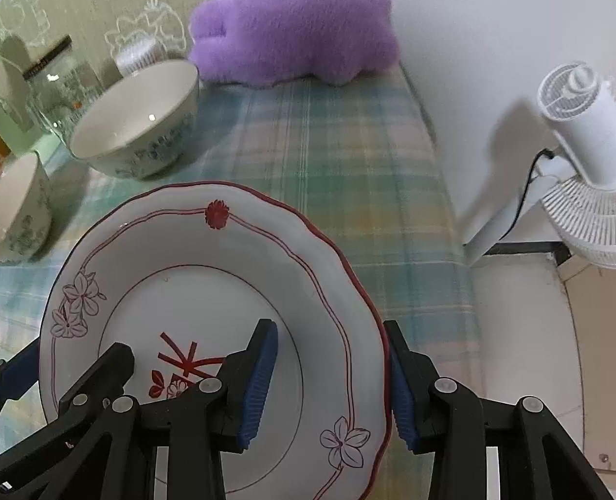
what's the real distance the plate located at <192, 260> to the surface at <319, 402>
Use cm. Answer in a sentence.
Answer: A straight line from the plate located at <192, 260> to the surface at <319, 402> would be 9.1 cm long.
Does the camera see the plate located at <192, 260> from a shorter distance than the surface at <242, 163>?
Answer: yes
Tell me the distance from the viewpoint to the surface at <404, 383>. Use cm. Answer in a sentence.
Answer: The depth at the surface at <404, 383> is 8.1 cm.
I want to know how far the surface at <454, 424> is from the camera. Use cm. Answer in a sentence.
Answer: Looking through the camera, the surface at <454, 424> is about 5.9 cm away.
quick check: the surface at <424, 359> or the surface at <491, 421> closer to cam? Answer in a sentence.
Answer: The surface at <424, 359> and the surface at <491, 421> differ in depth, and the closer of them is the surface at <491, 421>.
